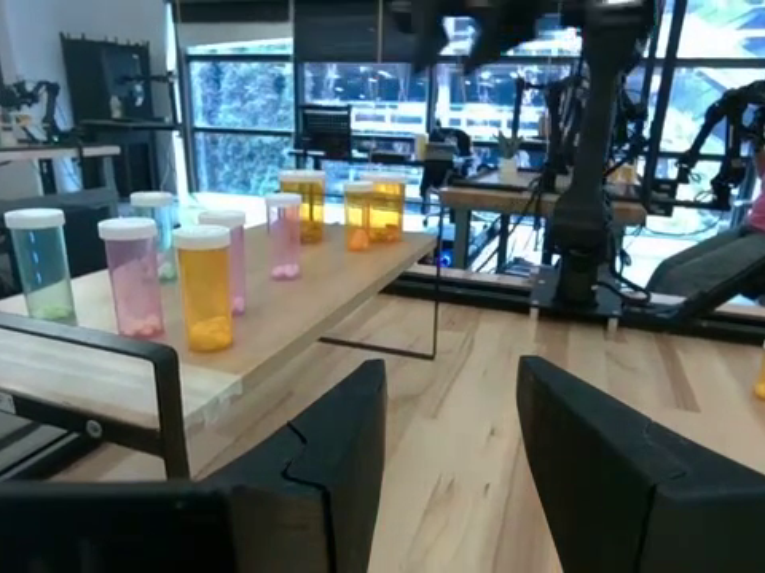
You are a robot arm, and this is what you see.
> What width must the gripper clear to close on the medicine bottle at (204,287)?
23 mm
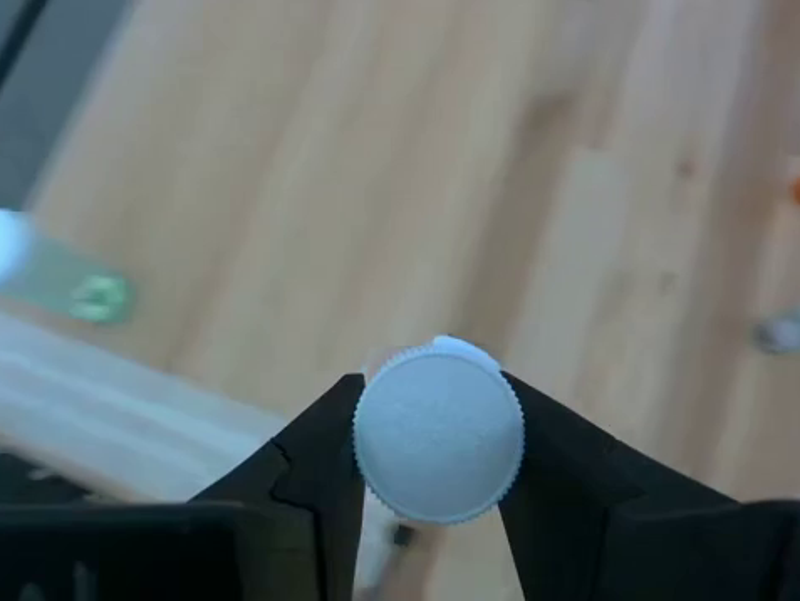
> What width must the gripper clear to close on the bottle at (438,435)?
26 mm
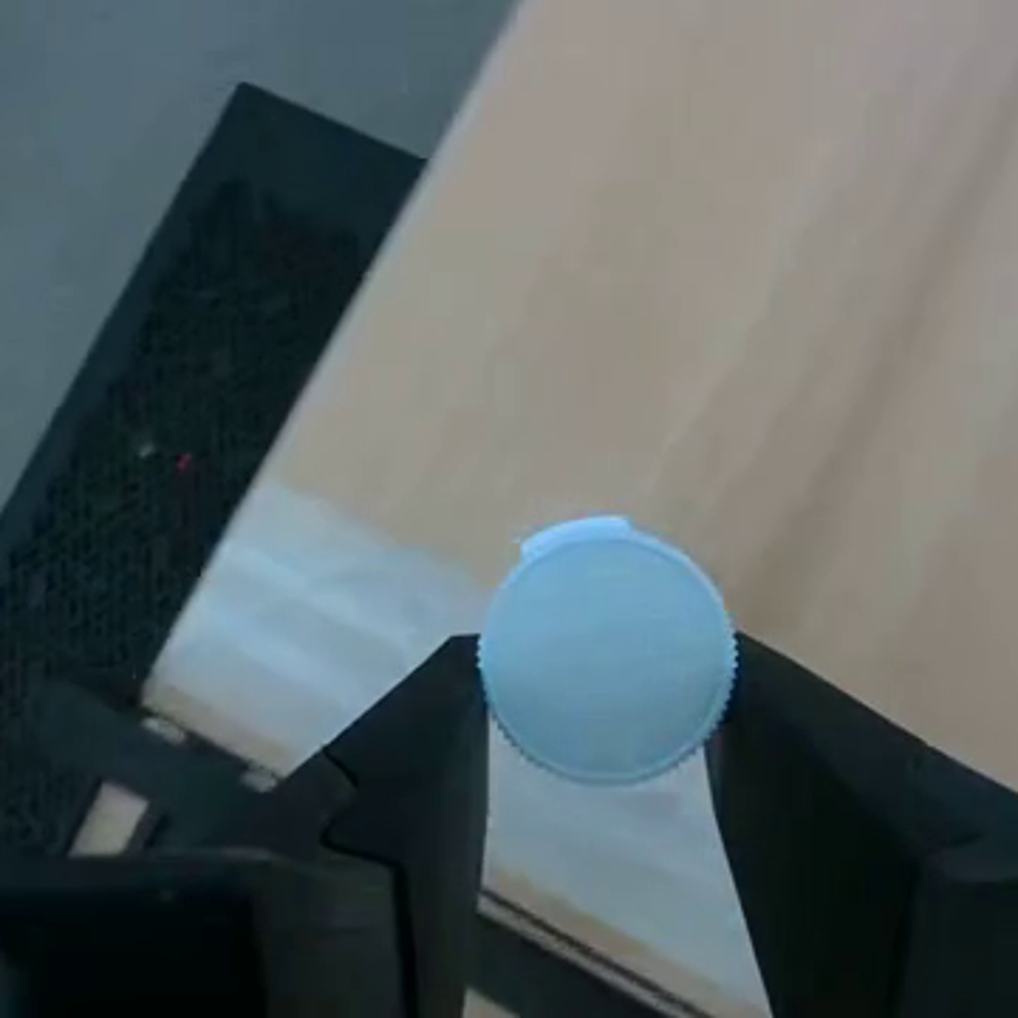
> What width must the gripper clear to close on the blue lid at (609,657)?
25 mm
